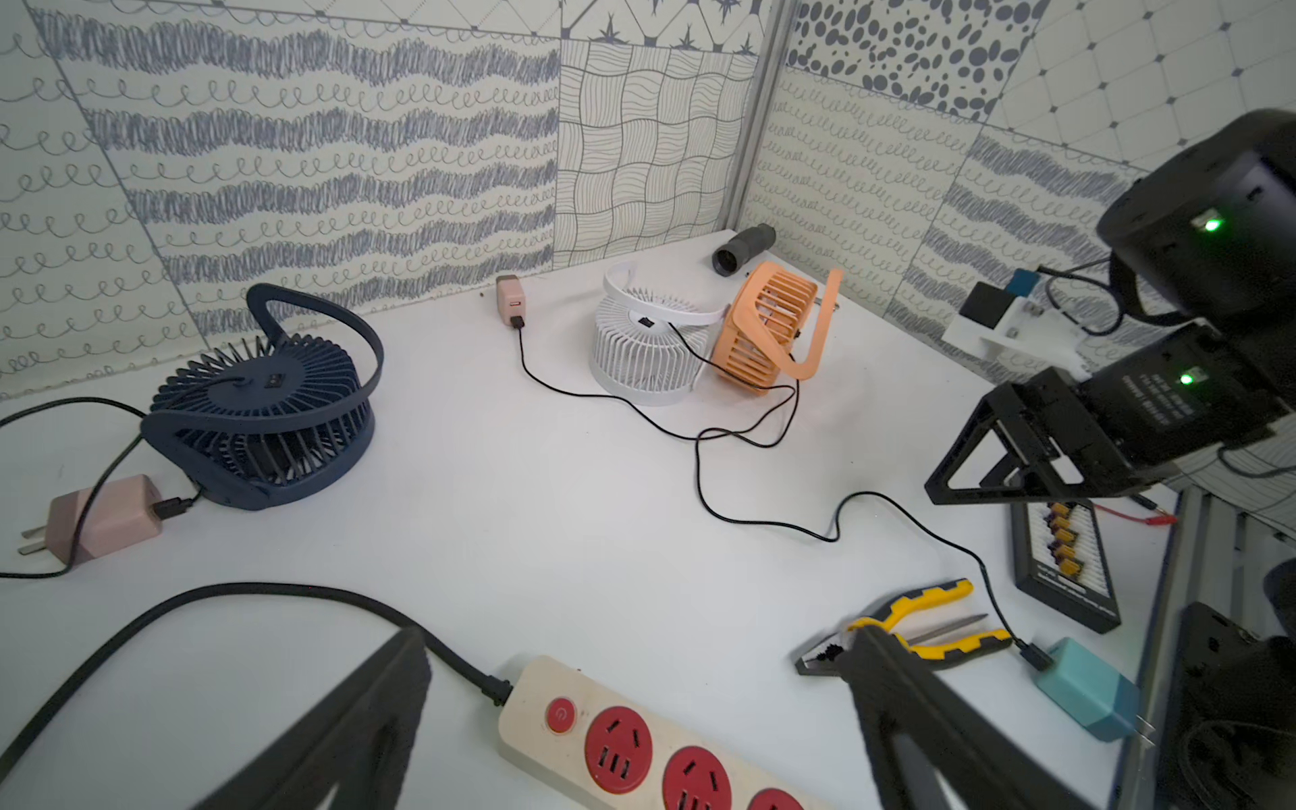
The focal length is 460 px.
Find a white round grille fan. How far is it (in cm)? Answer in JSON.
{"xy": [645, 366], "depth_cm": 46.8}
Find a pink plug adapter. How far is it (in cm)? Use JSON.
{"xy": [123, 521], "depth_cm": 29.9}
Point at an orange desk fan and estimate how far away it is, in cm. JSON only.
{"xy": [767, 316], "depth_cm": 45.1}
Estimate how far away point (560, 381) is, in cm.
50.0
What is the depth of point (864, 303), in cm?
76.5
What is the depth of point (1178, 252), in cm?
22.6
